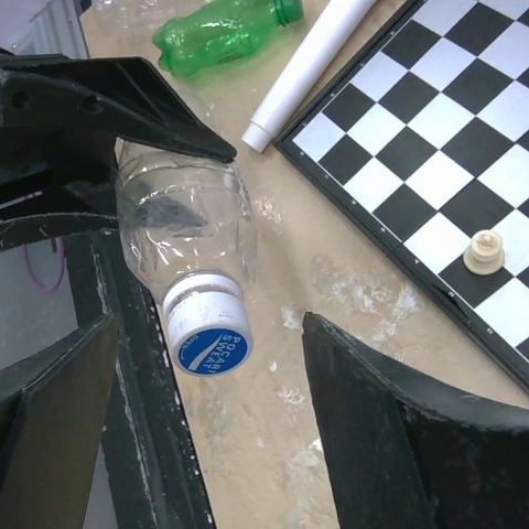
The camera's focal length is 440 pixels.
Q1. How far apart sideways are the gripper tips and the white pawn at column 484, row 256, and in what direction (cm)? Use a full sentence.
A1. The side-to-side move that centers the gripper on the white pawn at column 484, row 256 is 17.4 centimeters to the right.

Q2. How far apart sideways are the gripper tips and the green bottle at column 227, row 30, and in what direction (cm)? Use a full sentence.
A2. The side-to-side move that centers the gripper on the green bottle at column 227, row 30 is 1.6 centimeters to the right.

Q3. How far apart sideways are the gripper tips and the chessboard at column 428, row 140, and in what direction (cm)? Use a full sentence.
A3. The side-to-side move that centers the gripper on the chessboard at column 428, row 140 is 17.6 centimeters to the right.

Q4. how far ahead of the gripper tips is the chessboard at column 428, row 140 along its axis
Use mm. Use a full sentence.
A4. Ignoring sideways offset, the chessboard at column 428, row 140 is ahead of the fingertips along the tool axis by 224 millimeters.

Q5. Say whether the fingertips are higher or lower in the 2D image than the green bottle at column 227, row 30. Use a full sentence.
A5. In the 2D image, the fingertips appear lower than the green bottle at column 227, row 30.

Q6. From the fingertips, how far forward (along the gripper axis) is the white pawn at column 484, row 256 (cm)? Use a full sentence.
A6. Along the gripper's pointing direction, the white pawn at column 484, row 256 lies ahead of the fingertips by 10.1 centimeters.

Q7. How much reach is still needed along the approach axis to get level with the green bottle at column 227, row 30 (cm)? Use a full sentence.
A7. Measured along the approach axis, the fingertips are short of the green bottle at column 227, row 30 by 40.1 centimeters.

